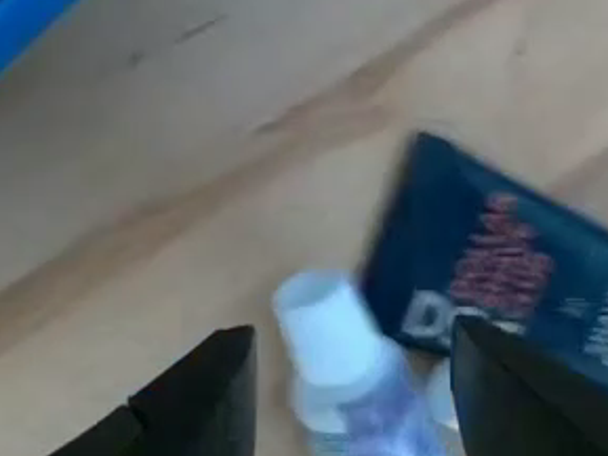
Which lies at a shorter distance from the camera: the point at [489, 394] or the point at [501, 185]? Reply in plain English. The point at [489, 394] is nearer the lens.
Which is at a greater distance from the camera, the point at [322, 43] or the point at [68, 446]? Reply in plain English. The point at [322, 43], by depth.
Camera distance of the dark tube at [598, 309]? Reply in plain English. It's about 0.148 metres away.
